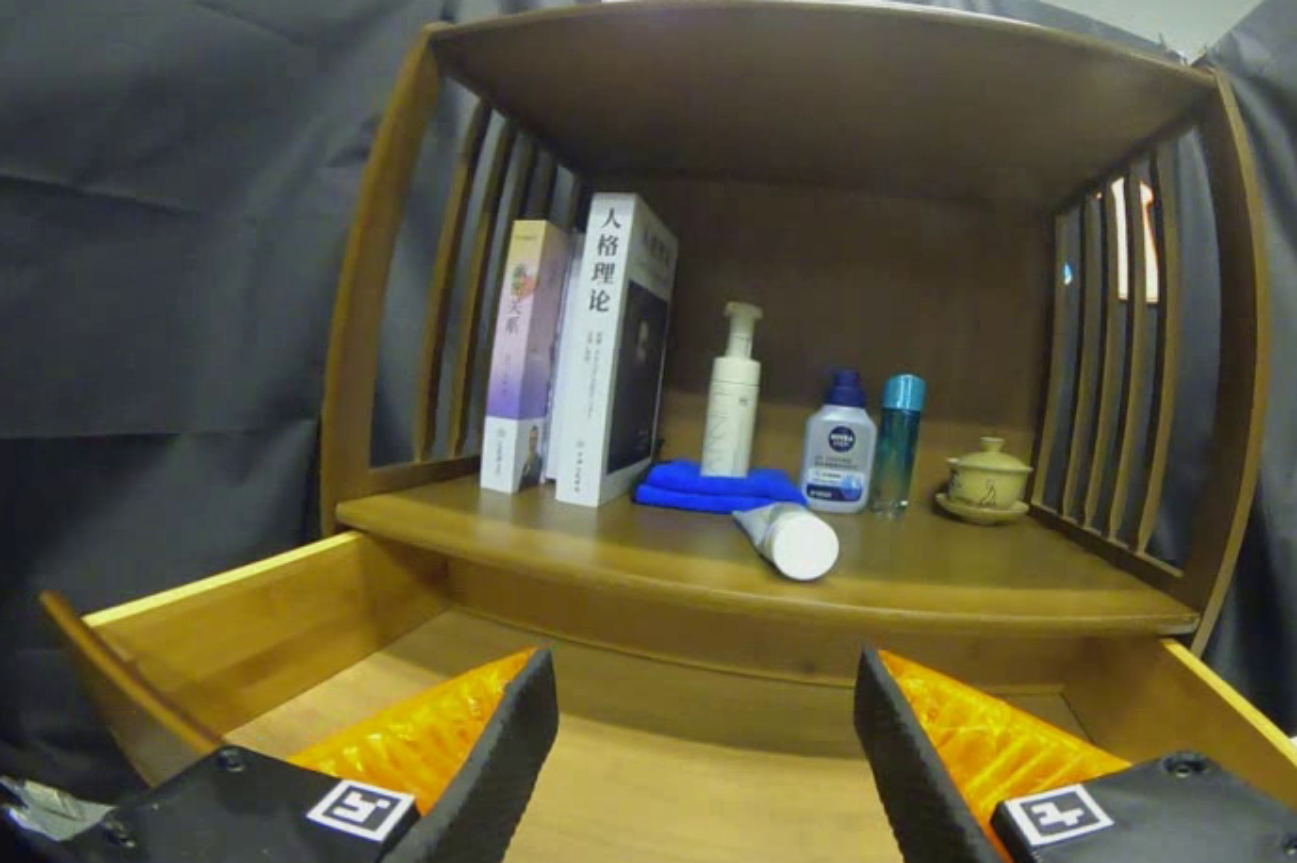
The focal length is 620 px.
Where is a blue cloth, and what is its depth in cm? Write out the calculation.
Pixel: (687, 490)
Opposite edges: (642, 482), (800, 495)
Size in the image = √((800 − 642)² + (495 − 482)²) = 159 px
Physical size ≈ 12.4 cm
Distance = focal length × physical size / size in the image = 620 × 12.4 / 159 = 48.4 cm
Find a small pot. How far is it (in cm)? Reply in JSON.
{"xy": [988, 475], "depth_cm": 50.0}
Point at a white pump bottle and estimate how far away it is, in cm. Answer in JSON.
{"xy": [730, 419], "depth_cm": 53.3}
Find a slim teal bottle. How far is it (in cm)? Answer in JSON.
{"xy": [905, 390], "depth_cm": 51.8}
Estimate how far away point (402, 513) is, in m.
0.345
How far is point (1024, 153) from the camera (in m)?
0.452
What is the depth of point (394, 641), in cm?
36.0
